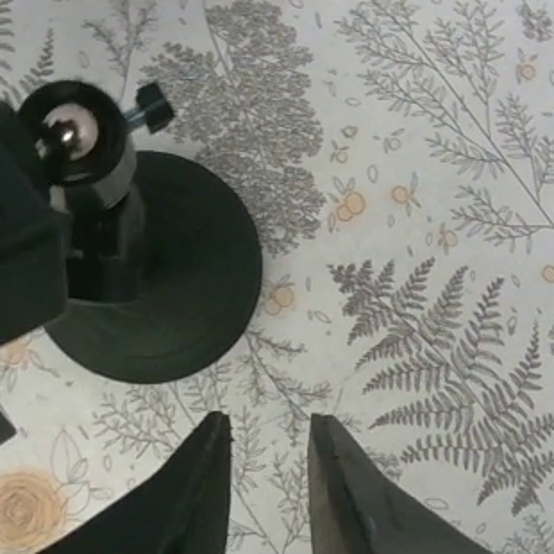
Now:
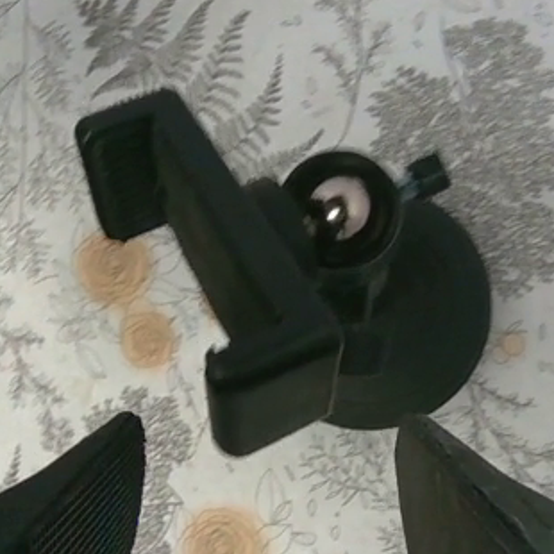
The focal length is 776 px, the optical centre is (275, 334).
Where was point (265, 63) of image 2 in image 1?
[36, 37]
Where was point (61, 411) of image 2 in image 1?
out of view
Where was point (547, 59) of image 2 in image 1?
[300, 38]
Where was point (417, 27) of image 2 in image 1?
[181, 6]
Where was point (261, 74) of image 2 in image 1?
[33, 47]
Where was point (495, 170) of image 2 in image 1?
[260, 138]
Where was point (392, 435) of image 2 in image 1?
[179, 387]
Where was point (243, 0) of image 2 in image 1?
out of view
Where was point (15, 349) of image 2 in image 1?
out of view
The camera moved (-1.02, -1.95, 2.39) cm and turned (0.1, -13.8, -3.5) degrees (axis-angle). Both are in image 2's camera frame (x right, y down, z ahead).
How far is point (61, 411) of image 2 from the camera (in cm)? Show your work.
Same point in image 1: out of view, so can't triangulate
Depth by eye ~ 38.0 cm
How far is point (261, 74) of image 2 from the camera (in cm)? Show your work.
Same point in image 1: (33, 47)
Lens distortion: small
Corrected for the turn = (33, 47) rotated by (-0.1, 13.8, 3.5) degrees = (244, 52)
Parallax in y = 52 - 74 = -22 px
Pixels from centre = 52 - 334 = -282 px
Depth = (focal length * move down - pixels from centre * move ahead) / parallax = (776 * (-1.95) - (-282) * 2.39) / (-22) = (-1513.2 - (-673.98)) / (-22) = -839.22 / (-22) = 38.1 cm
